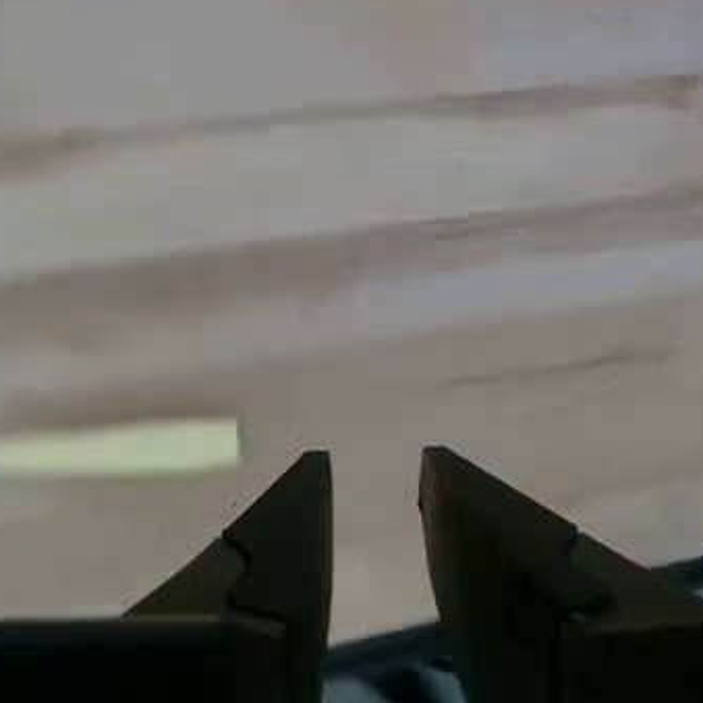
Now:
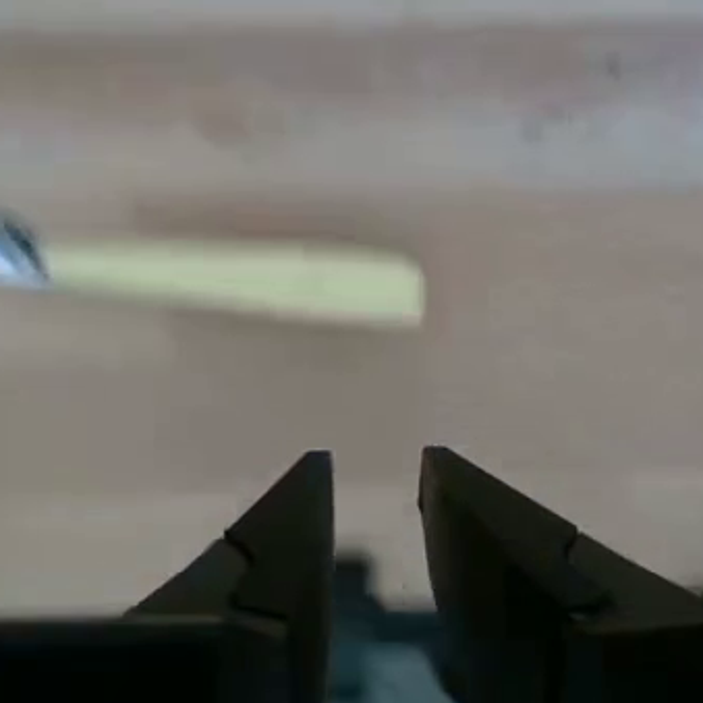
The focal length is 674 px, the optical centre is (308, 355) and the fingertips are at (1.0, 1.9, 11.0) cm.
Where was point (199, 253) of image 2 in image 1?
[68, 436]
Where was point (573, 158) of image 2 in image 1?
[332, 326]
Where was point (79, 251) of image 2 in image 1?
out of view
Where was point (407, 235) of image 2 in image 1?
[225, 399]
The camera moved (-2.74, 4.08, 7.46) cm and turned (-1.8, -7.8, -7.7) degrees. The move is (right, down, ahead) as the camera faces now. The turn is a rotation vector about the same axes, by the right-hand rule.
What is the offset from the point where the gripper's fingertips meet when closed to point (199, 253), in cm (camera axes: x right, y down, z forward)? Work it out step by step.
Same point in image 1: (68, 436)
Lens distortion: small
Without the rotation = (68, 436) rotated by (1.8, 7.8, 7.7) degrees = (161, 386)
Parallax in y = 386 - 253 = 133 px
Pixels from centre = 386 - 355 = 31 px
Depth = (focal length · move down - pixels from centre · move ahead) / parallax = (674 · 4.08 - 31 · 7.46) / 133 = (2749.92 - 231.26) / 133 = 2518.66 / 133 = 18.9 cm
Right of the camera = (x - centre x) · depth / focal length = (199 - 308) · 18.9 / 674 = -3.1 cm
Down from the camera = (y - centre y) · depth / focal length = (253 - 355) · 18.9 / 674 = -2.9 cm
Offset = (right, down, depth) - fingertips = (-3.1, -2.9, 18.9) - (1.0, 1.9, 11.0) = (-4.1, -4.8, 7.9) cm
If I closed now, would that point be between the fingertips? no
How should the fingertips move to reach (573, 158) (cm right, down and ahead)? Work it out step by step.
Same point in image 1: (332, 326)
Lens distortion: small
Without the rotation = (332, 326) rotated by (1.8, 7.8, 7.7) degrees = (430, 314)
Parallax in y = 314 - 158 = 156 px
Pixels from centre = 314 - 355 = -41 px
Depth = (focal length · move down - pixels from centre · move ahead) / parallax = (674 · 4.08 - (-41) · 7.46) / 156 = (2749.92 - (-305.86)) / 156 = 3055.78 / 156 = 19.6 cm
Right of the camera = (x - centre x) · depth / focal length = (573 - 308) · 19.6 / 674 = 7.7 cm
Down from the camera = (y - centre y) · depth / focal length = (158 - 355) · 19.6 / 674 = -5.7 cm
Offset = (right, down, depth) - fingertips = (7.7, -5.7, 19.6) - (1.0, 1.9, 11.0) = (6.7, -7.6, 8.6) cm
If I closed now, would that point be between the fingertips? no
